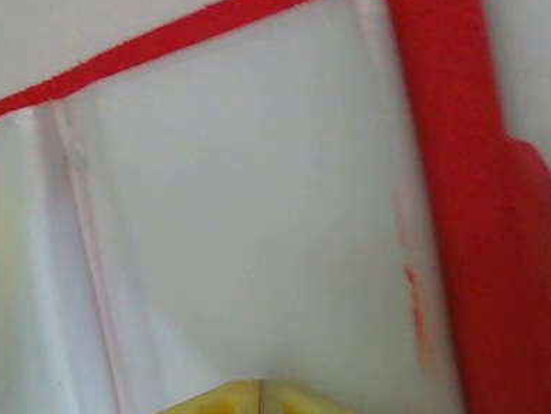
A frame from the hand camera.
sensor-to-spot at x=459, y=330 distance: 8.0 centimetres
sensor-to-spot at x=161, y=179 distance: 10.6 centimetres
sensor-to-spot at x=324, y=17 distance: 8.4 centimetres
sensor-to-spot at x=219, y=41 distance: 9.5 centimetres
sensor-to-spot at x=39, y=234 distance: 11.6 centimetres
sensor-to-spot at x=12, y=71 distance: 12.6 centimetres
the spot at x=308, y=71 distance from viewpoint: 8.7 centimetres
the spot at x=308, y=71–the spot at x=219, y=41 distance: 1.8 centimetres
